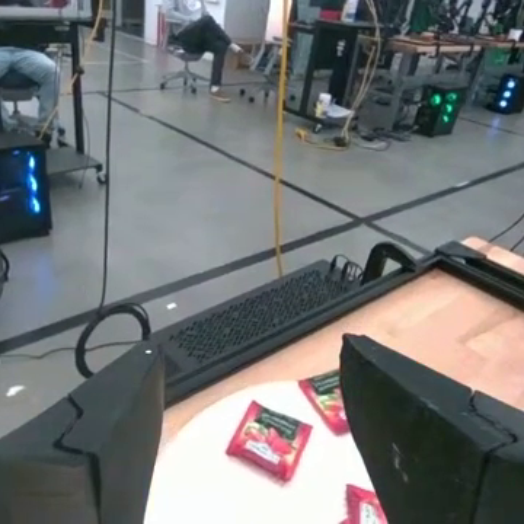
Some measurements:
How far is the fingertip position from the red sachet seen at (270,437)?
36.4 centimeters
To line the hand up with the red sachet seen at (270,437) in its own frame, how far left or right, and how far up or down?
right by 5.0 centimeters / down by 24.6 centimeters
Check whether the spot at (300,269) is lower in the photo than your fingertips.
no
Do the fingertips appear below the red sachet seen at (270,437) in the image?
no
